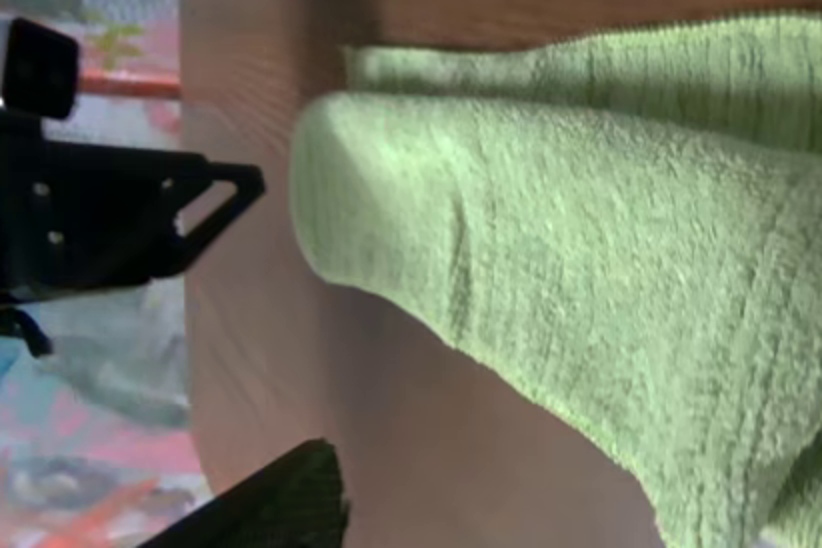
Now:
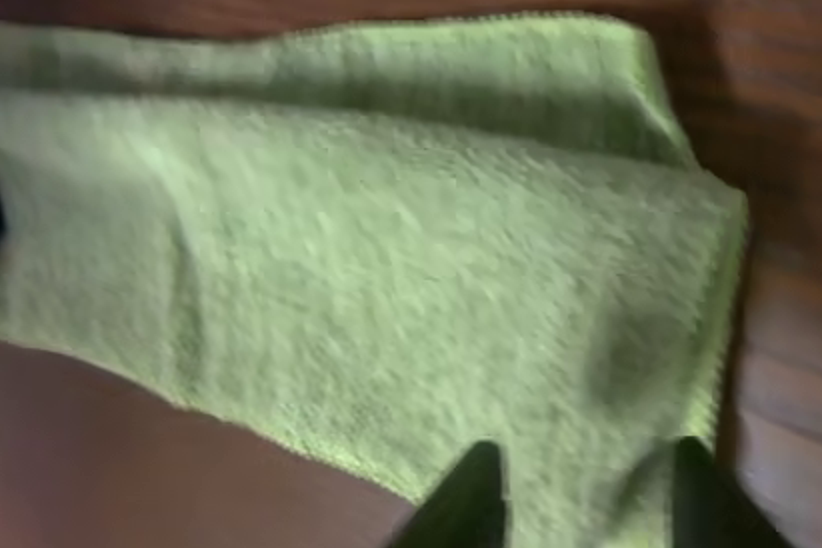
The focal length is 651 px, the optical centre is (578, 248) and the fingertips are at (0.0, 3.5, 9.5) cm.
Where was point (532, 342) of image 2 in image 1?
[706, 322]
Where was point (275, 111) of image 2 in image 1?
[529, 109]
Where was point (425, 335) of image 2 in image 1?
[630, 309]
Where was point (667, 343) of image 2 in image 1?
out of view
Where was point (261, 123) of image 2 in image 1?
[518, 119]
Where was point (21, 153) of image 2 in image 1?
[369, 143]
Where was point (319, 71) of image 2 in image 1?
[568, 74]
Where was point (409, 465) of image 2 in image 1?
[608, 422]
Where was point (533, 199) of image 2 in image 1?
[718, 190]
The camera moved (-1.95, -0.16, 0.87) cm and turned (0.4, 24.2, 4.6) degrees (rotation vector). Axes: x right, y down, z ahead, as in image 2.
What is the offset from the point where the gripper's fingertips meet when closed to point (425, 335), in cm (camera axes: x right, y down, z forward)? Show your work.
Same point in image 1: (630, 309)
Lens distortion: small
Corrected for the turn = (630, 309) rotated by (-0.4, -24.2, -4.6) degrees = (351, 324)
Shift in x = 351 - 425 = -74 px
Pixels from centre = 351 - 578 = -227 px
Depth = (focal length * move right - pixels from centre * move ahead) / shift = (651 * (-1.95) - (-227) * 0.87) / (-74) = (-1269.45 - (-197.49)) / (-74) = -1071.96 / (-74) = 14.5 cm
Right of the camera = (x - centre x) * depth / focal length = (425 - 578) * 14.5 / 651 = -3.4 cm
Down from the camera = (y - centre y) * depth / focal length = (335 - 248) * 14.5 / 651 = 1.9 cm
Offset = (right, down, depth) - fingertips = (-3.4, 1.9, 14.5) - (0.0, 3.5, 9.5) = (-3.4, -1.6, 5.0) cm
Between the fingers? no
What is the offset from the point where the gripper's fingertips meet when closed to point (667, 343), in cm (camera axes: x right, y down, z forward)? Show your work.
Same point in image 1: out of view, so can't triangulate
Estimated depth ≈ 12.0 cm
Right of the camera = (x - centre x) * depth / focal length = (667 - 578) * 12.0 / 651 = 1.6 cm
Down from the camera = (y - centre y) * depth / focal length = (343 - 248) * 12.0 / 651 = 1.8 cm
Offset = (right, down, depth) - fingertips = (1.6, 1.8, 12.0) - (0.0, 3.5, 9.5) = (1.6, -1.7, 2.5) cm
Between the fingers? no
